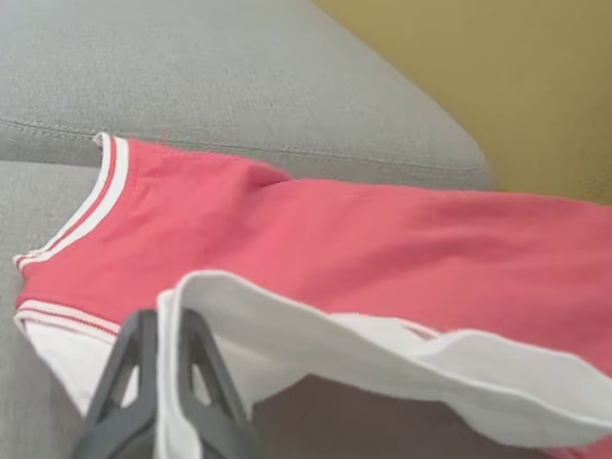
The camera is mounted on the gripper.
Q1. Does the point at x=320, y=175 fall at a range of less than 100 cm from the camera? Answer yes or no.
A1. Yes

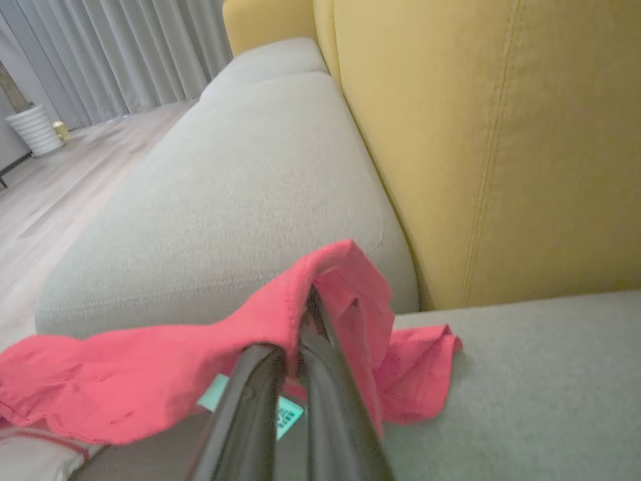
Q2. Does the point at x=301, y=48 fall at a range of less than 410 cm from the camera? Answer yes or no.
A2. Yes

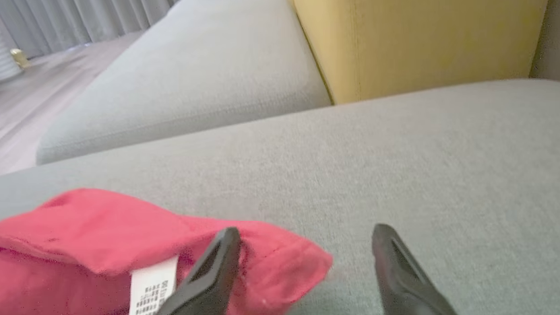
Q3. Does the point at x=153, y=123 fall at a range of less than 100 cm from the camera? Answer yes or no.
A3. Yes

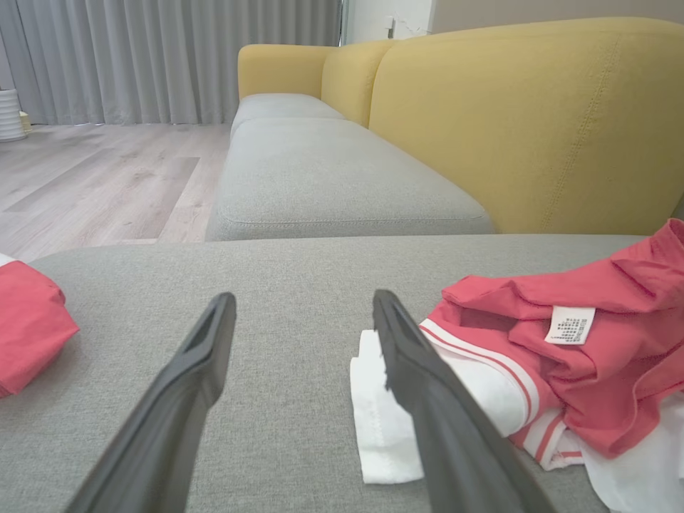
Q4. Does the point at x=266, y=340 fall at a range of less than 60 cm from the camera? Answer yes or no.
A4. Yes

